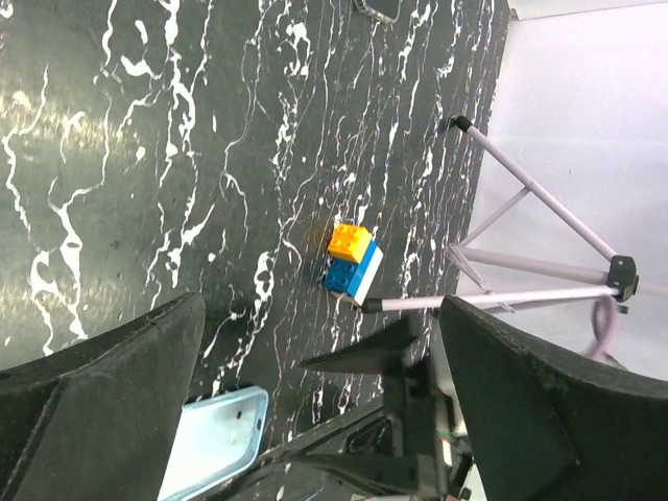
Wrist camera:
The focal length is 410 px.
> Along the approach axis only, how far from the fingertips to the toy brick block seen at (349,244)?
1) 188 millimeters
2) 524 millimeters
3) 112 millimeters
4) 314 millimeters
1
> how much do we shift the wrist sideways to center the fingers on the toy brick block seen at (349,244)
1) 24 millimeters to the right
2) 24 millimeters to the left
1
